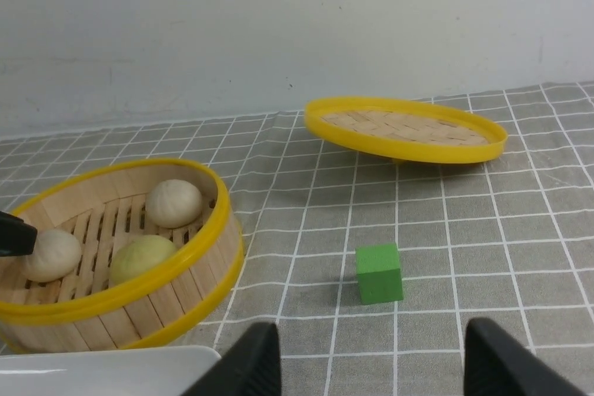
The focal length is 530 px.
### Does a 4.9 cm opening suffice to grasp the green cube across its width? (Y/N)
Y

### How far does the camera sit from the green cube?
The green cube is at a depth of 42.5 cm.

